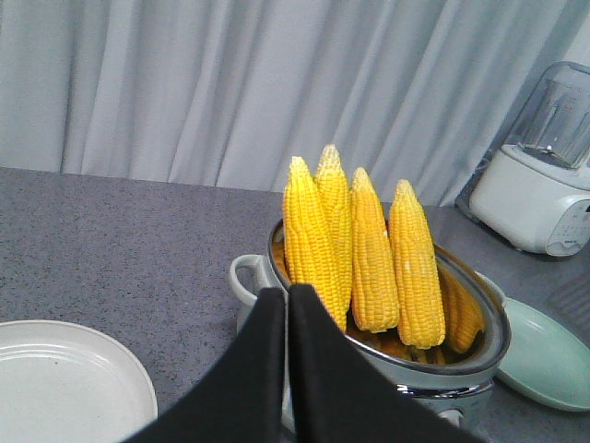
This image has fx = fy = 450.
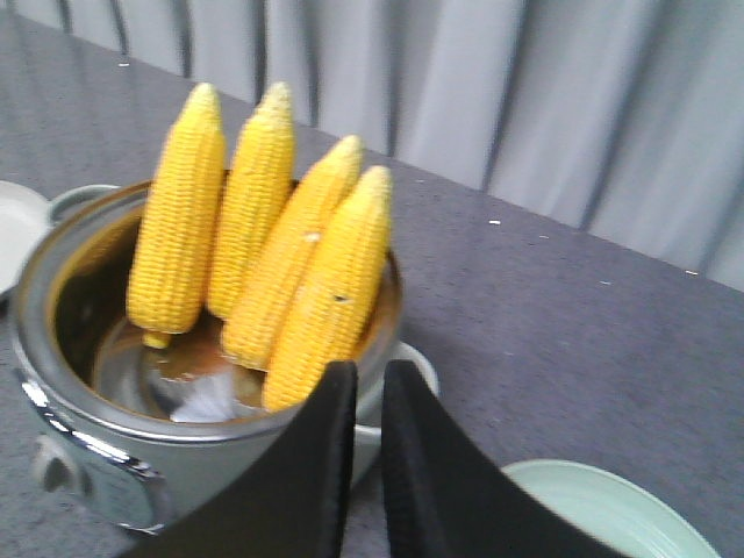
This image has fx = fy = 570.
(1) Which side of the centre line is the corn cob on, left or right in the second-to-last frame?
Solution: right
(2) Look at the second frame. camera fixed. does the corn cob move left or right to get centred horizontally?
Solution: right
